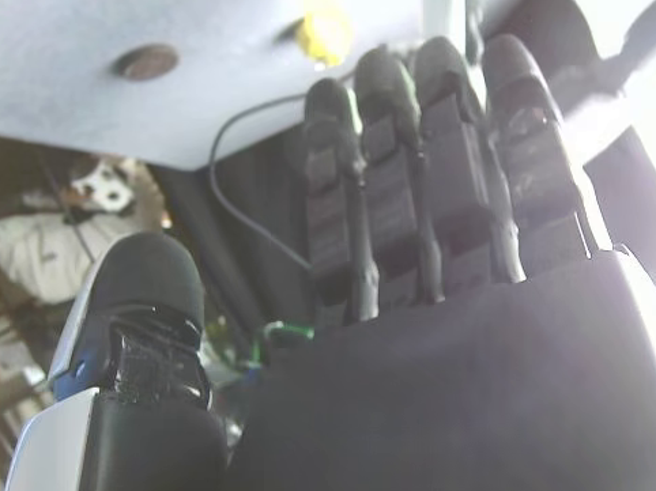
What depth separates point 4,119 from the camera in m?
0.36

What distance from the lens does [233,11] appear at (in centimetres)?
34.4

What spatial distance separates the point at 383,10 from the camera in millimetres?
453

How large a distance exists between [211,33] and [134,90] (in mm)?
92

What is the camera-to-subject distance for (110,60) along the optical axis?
1.120 ft

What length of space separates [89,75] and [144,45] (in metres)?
0.05

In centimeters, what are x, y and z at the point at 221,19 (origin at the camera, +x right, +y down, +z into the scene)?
(-7.9, -16.9, 34.6)

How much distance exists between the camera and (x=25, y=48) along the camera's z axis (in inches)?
11.25

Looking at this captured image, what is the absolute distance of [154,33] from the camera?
0.33 meters

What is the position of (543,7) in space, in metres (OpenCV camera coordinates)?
(0.307, -0.342, 0.601)

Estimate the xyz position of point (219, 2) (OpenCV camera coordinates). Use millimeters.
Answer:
(-75, -171, 324)

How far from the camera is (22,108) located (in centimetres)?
35.2

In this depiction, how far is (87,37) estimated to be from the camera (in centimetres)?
30.3

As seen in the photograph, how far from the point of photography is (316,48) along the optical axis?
0.40 metres
